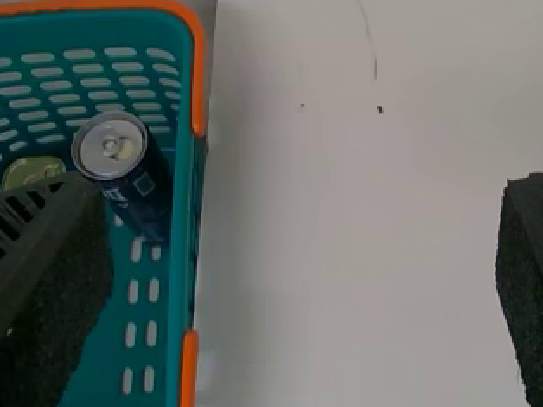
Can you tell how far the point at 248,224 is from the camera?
47.3 centimeters
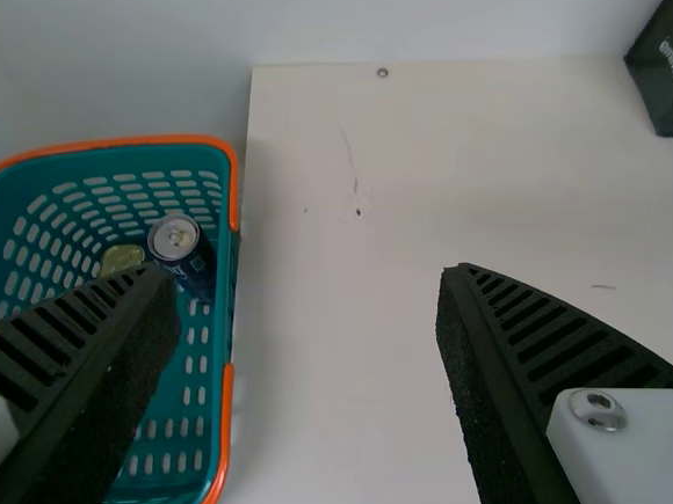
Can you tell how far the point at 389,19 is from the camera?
52.2 centimeters
